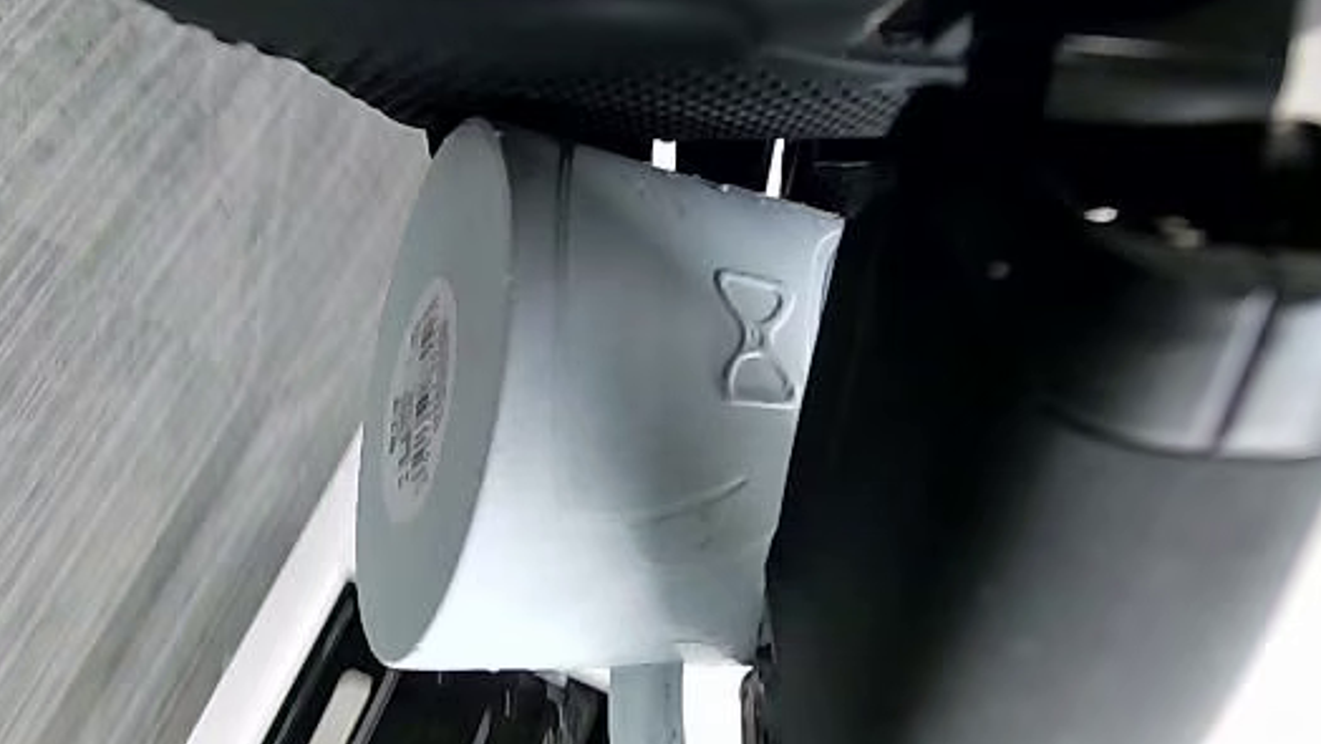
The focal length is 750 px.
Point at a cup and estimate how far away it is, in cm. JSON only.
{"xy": [568, 450], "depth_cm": 7.1}
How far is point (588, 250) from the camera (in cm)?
7.4
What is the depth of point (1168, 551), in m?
0.045
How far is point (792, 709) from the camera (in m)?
0.066
